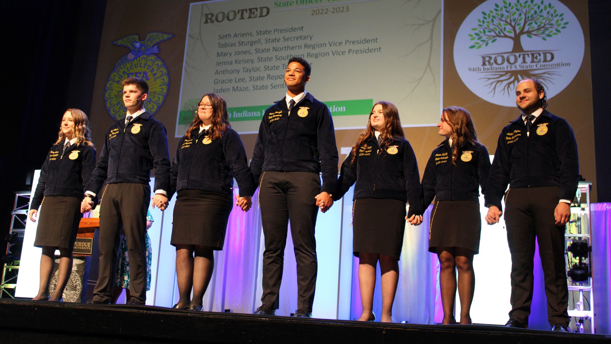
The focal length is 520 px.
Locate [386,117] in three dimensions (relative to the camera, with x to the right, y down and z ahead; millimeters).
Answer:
(478, -323, 3055)

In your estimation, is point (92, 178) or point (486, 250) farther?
point (486, 250)

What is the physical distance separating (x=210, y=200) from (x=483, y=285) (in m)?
2.39

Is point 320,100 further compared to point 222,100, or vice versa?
point 320,100

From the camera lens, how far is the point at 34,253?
514 centimetres

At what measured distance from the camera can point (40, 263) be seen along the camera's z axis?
10.6 feet

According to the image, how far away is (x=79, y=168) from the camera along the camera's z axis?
341 centimetres

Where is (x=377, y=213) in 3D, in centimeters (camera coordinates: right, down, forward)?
(39, 22, 283)

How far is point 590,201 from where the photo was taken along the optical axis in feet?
13.7

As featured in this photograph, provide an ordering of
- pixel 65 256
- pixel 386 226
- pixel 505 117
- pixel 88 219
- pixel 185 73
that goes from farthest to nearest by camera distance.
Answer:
pixel 185 73, pixel 505 117, pixel 88 219, pixel 65 256, pixel 386 226

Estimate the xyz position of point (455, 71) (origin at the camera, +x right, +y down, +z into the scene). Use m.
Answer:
(1.45, -0.97, 5.02)

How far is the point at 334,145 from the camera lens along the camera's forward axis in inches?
110

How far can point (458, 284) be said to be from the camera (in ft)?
9.41

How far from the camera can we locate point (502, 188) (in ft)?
9.14

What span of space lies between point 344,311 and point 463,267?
163 centimetres

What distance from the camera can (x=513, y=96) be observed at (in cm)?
486

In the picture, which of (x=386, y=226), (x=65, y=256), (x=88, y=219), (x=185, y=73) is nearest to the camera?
(x=386, y=226)

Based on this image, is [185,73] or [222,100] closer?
[222,100]

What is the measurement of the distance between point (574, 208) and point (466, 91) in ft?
5.22

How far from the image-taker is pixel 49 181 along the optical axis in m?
3.40

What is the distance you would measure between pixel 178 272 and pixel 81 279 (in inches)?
61.2

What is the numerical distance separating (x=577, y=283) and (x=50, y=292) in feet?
13.3

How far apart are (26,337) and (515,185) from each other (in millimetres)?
2300
